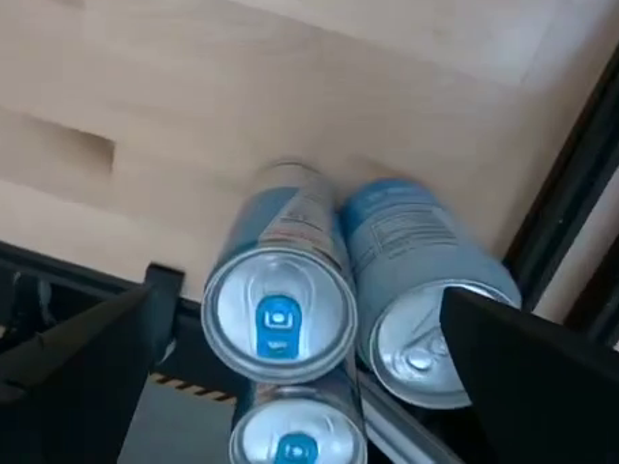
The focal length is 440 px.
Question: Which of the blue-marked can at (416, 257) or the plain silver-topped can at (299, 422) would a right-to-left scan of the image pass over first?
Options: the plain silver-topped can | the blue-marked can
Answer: the blue-marked can

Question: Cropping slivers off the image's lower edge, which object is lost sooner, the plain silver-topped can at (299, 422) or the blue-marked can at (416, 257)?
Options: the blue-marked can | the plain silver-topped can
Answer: the plain silver-topped can

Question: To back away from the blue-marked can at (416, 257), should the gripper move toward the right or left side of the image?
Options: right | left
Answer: left

